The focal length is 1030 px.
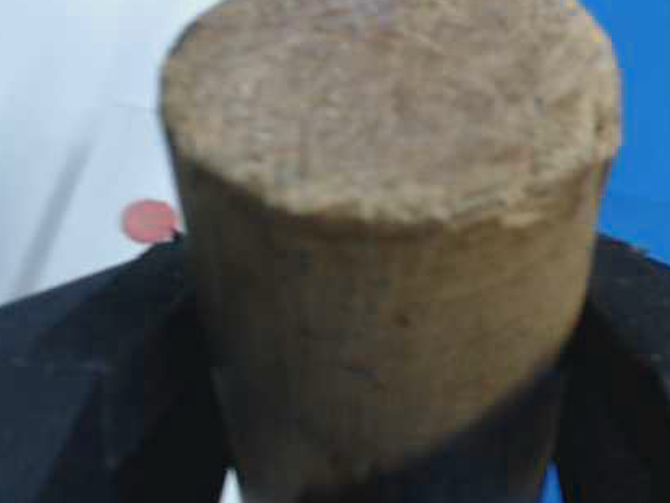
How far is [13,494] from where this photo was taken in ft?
0.304

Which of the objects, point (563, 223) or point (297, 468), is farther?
point (297, 468)

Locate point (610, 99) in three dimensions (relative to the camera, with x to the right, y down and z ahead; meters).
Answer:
(0.023, -0.013, 0.086)

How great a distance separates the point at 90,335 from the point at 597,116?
5.4cm

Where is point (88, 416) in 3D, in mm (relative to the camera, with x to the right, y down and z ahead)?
(-21, 14, 92)

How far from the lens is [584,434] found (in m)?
0.124

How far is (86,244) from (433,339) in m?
0.277

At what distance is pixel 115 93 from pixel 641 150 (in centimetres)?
21.4

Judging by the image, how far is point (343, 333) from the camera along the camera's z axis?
8.6 centimetres

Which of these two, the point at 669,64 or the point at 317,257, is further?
the point at 669,64

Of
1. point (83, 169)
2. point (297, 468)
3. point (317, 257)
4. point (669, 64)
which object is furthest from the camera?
point (669, 64)

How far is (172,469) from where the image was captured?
13.1cm

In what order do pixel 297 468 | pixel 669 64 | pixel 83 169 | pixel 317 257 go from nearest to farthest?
pixel 317 257 → pixel 297 468 → pixel 83 169 → pixel 669 64

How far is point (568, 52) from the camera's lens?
90mm

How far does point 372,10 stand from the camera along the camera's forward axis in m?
0.098

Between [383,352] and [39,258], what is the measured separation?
0.299m

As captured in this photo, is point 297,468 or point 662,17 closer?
point 297,468

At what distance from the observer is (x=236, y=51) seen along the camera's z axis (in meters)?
0.094

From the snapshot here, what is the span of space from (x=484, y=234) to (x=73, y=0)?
399 millimetres

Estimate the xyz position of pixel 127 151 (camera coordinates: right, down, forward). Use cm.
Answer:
(-7.4, -3.6, 37.2)

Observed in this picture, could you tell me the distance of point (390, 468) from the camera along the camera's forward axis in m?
0.100

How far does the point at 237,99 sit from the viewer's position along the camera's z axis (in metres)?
0.088
